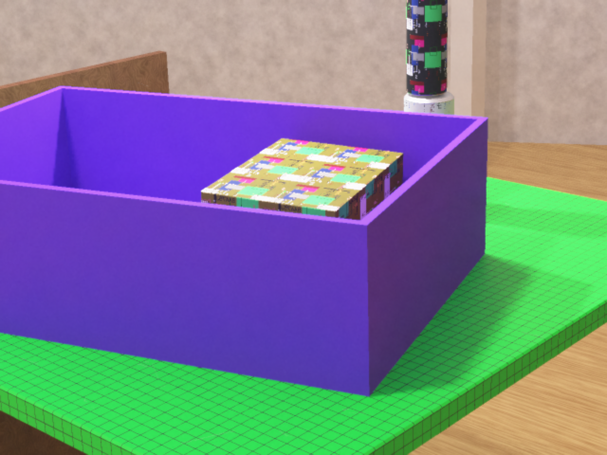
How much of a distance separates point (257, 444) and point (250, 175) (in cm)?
40.1

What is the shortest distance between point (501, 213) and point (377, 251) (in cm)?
54.5

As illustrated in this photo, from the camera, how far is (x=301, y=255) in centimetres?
110.1

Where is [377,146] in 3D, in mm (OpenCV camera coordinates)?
(90, -99, 1466)

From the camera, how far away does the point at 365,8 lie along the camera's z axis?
477.8 cm

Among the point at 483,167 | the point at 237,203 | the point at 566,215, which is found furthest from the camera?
the point at 566,215

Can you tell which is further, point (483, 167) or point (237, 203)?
point (483, 167)

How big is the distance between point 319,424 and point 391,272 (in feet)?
0.538

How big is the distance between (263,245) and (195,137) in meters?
0.483

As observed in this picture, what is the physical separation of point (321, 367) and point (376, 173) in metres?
0.308

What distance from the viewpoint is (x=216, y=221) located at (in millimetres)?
1126

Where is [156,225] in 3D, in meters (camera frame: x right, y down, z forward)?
(-0.141, -0.002, 1.155)

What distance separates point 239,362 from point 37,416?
0.650 ft

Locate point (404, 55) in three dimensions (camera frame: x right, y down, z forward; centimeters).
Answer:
(40.5, -69.0, 480.6)

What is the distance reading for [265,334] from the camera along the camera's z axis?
3.756 feet

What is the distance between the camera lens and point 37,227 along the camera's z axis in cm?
121.6

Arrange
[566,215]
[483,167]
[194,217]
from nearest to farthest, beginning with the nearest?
[194,217] → [483,167] → [566,215]

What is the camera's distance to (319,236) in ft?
3.565

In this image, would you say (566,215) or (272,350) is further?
(566,215)

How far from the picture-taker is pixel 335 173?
4.473 feet

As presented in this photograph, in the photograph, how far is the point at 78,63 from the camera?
16.863 feet

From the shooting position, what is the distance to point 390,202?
1122mm

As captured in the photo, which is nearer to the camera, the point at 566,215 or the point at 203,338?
the point at 203,338
